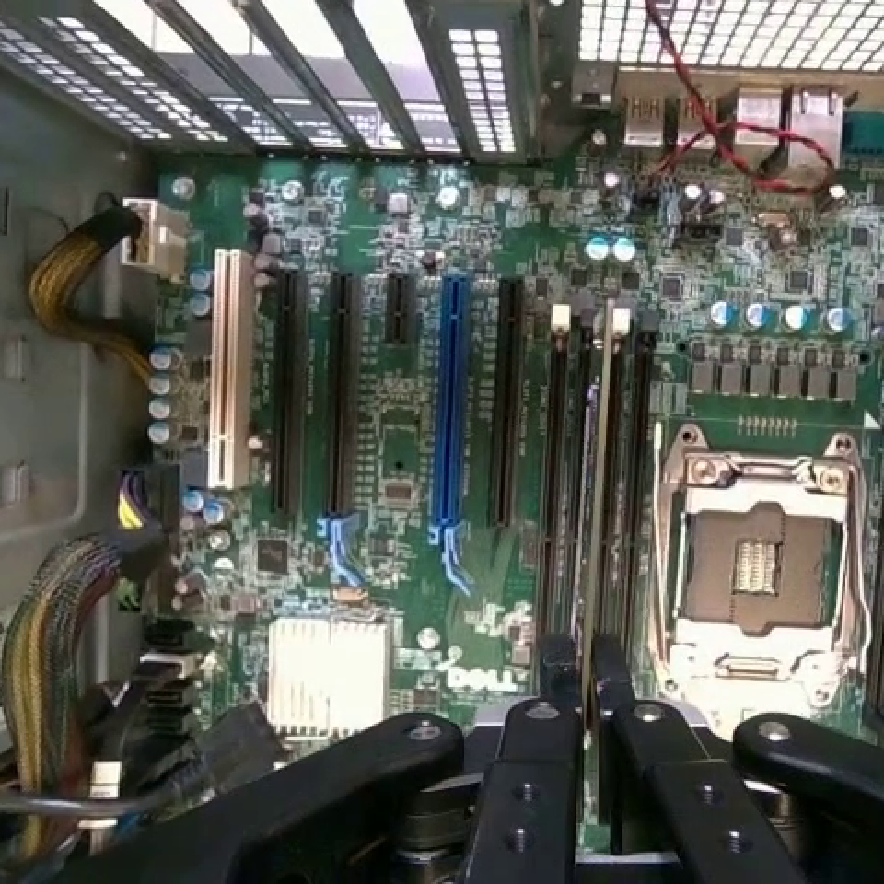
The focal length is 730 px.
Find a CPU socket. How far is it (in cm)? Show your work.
Position in the image: (754, 562)
Opposite edges: (658, 576), (860, 586)
Apparent size = √((860 − 658)² + (586 − 576)²) = 202 px
Real size ≈ 7.5 cm
Distance from the camera = focal length × real size ÷ apparent size = 730 × 7.5 ÷ 202 = 27.1 cm
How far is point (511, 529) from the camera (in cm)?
27.1
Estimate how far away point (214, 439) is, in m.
0.258
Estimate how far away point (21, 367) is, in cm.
21.5
